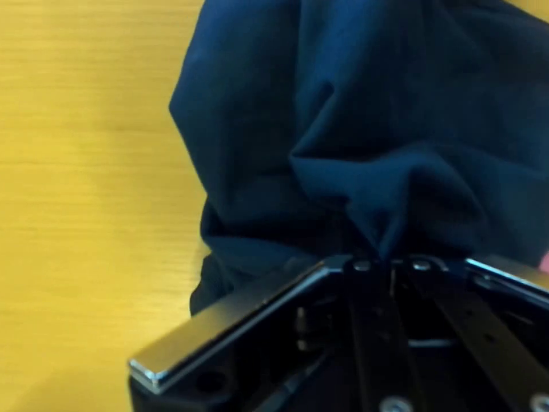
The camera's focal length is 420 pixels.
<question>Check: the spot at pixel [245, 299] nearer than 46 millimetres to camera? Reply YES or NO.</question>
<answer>NO</answer>
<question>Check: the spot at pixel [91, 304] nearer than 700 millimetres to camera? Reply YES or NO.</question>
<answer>YES</answer>
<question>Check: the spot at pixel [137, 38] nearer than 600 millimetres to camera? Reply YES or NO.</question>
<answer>YES</answer>
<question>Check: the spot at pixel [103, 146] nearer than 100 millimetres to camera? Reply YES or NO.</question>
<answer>NO</answer>
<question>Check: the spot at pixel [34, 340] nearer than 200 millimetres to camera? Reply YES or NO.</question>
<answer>NO</answer>
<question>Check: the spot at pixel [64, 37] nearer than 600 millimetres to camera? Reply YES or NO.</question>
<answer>YES</answer>
